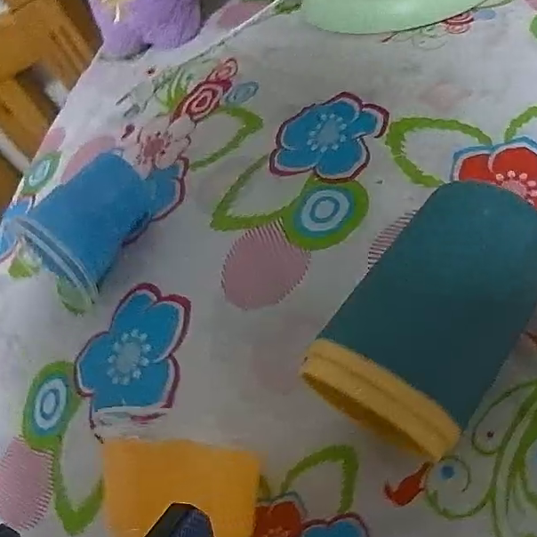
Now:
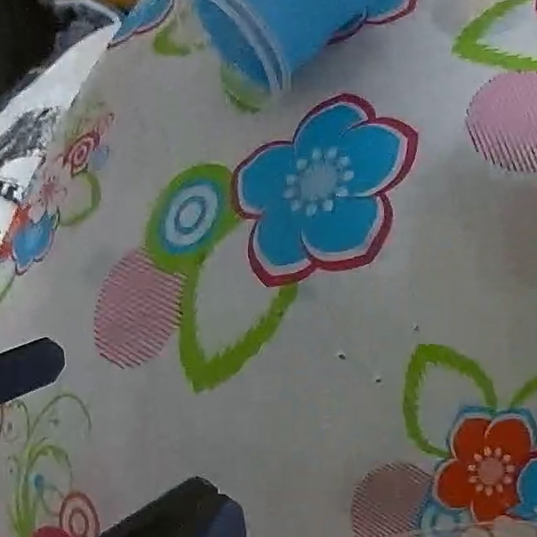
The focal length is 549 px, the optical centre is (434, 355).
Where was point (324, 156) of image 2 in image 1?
[130, 337]
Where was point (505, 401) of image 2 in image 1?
[277, 489]
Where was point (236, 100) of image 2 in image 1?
[69, 306]
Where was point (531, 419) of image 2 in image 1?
[297, 497]
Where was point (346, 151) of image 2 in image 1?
[144, 329]
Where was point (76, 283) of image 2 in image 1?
out of view
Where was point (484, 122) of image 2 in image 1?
[233, 277]
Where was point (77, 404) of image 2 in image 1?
out of view
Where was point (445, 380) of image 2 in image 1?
hidden
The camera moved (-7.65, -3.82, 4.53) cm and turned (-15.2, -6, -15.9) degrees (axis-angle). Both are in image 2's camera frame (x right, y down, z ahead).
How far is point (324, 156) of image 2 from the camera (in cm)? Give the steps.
Match in image 1: (130, 337)
Lens distortion: too large to triangulate
Estimated depth: about 23.4 cm
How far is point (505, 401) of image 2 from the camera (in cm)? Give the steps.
Match in image 1: (277, 489)
Lens distortion: too large to triangulate
Estimated depth: about 19.9 cm
